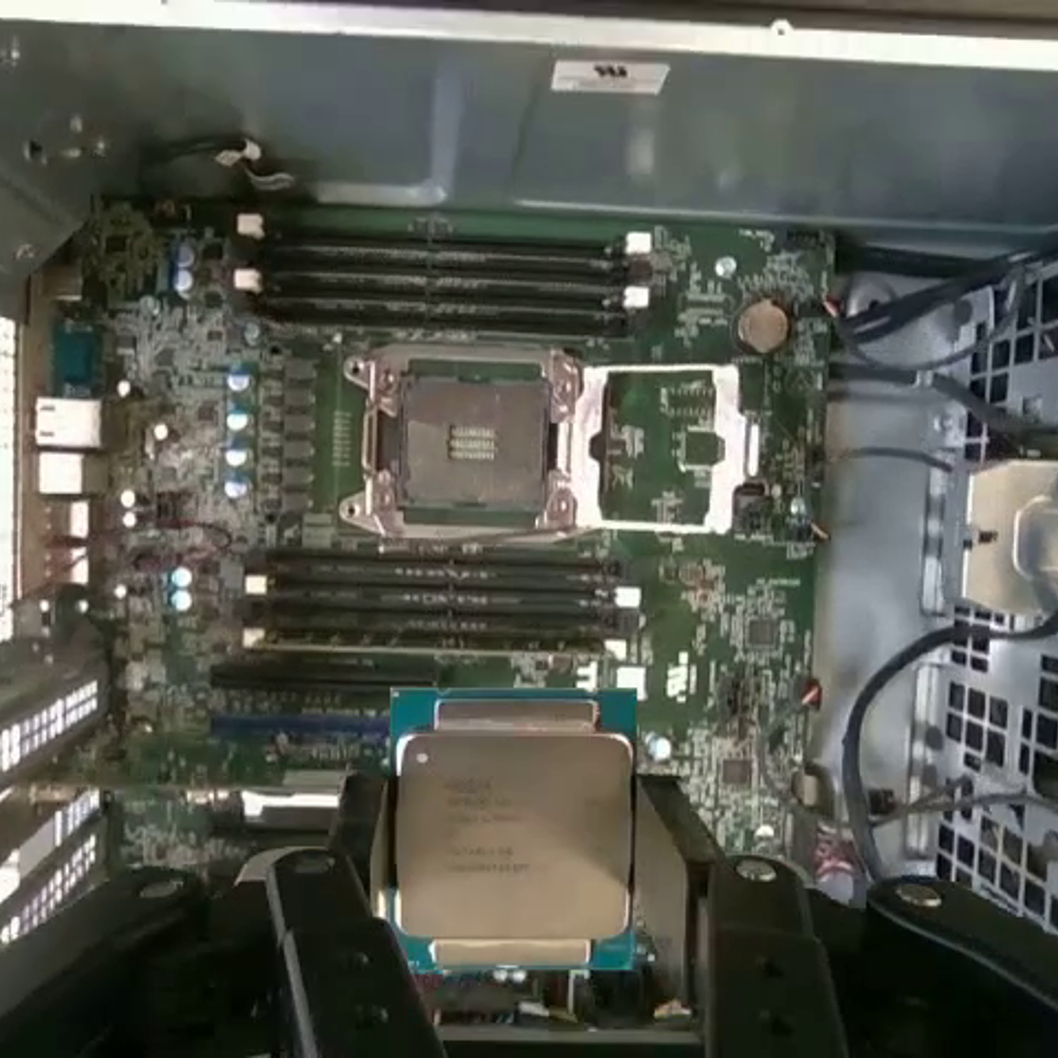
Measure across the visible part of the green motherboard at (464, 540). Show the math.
Real span: about 28.1 cm
Opposite edges: (114, 531), (815, 549)
Apparent span = sqrt((815 - 114)^2 + (549 - 531)^2) = 701 px
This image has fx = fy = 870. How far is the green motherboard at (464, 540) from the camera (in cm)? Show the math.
Distance from the camera = focal length * real span / apparent span = 870 * 28.1 / 701 = 34.9 cm
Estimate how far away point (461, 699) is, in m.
0.166
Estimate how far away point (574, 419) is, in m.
0.340
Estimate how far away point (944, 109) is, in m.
0.228
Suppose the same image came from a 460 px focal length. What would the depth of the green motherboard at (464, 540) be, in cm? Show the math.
Distance from the camera = focal length * real span / apparent span = 460 * 28.1 / 701 = 18.4 cm
